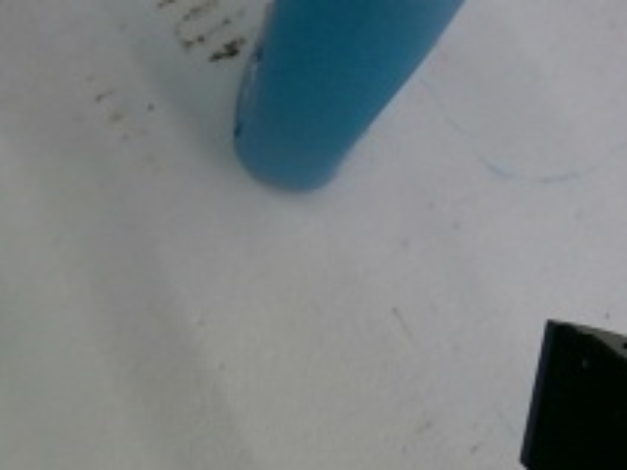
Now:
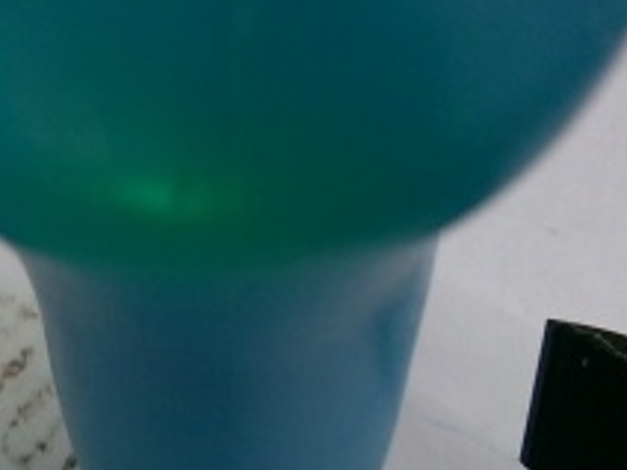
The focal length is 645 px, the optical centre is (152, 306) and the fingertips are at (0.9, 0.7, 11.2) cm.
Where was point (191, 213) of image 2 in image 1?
out of view
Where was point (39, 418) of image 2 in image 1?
[205, 19]
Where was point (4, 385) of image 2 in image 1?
out of view
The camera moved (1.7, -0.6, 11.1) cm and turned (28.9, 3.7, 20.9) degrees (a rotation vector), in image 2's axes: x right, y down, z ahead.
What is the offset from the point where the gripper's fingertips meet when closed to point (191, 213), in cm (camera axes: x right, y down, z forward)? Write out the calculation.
Same point in image 1: out of view, so can't triangulate
Estimated depth ≈ 13.8 cm
Right of the camera = (x - centre x) · depth / focal length = (191 - 152) · 13.8 / 645 = 0.8 cm
Down from the camera = (y - centre y) · depth / focal length = (213 - 306) · 13.8 / 645 = -2.0 cm
From the fingertips = (right, down, depth) - fingertips = (0.8, -2.0, 13.8) - (0.9, 0.7, 11.2) = (-0.1, -2.7, 2.6) cm
Between the fingers? no
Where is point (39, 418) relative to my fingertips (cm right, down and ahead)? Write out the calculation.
Same point in image 1: (205, 19)
Lens distortion: small
With the camera's turn undone = (205, 19) rotated by (-28.9, -3.7, -20.9) degrees = (120, 362)
Parallax in x = 120 - 39 = 81 px
Pixels from centre = 120 - 152 = -32 px
Depth = (focal length · move right - pixels from centre · move ahead) / parallax = (645 · 1.7 - (-32) · 11.1) / 81 = (1096.5 - (-355.2)) / 81 = 1451.7 / 81 = 17.9 cm
Right of the camera = (x - centre x) · depth / focal length = (39 - 152) · 17.9 / 645 = -3.1 cm
Down from the camera = (y - centre y) · depth / focal length = (418 - 306) · 17.9 / 645 = 3.1 cm
From the fingertips = (right, down, depth) - fingertips = (-3.1, 3.1, 17.9) - (0.9, 0.7, 11.2) = (-4.0, 2.4, 6.7) cm
Between the fingers? no
